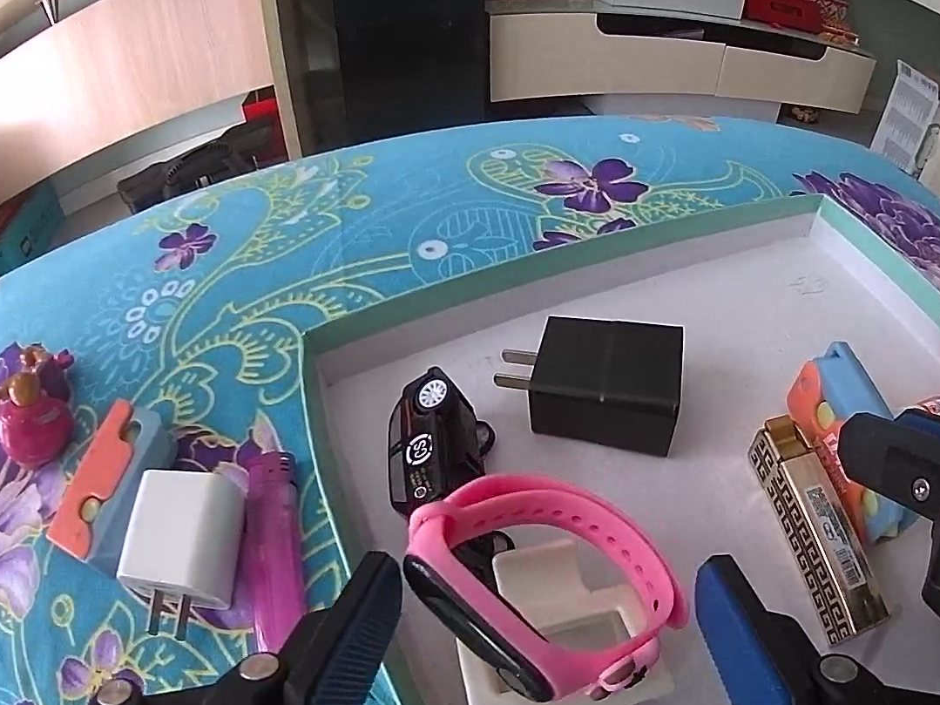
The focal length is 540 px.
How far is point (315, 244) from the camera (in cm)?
25.6
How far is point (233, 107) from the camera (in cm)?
111.2
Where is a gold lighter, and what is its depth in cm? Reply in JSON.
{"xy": [818, 532], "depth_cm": 15.2}
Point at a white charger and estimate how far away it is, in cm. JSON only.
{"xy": [182, 541], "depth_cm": 14.3}
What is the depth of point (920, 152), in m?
1.225
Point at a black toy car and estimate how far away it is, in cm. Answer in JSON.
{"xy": [435, 441], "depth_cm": 15.5}
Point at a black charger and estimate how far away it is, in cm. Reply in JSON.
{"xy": [609, 384], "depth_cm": 17.5}
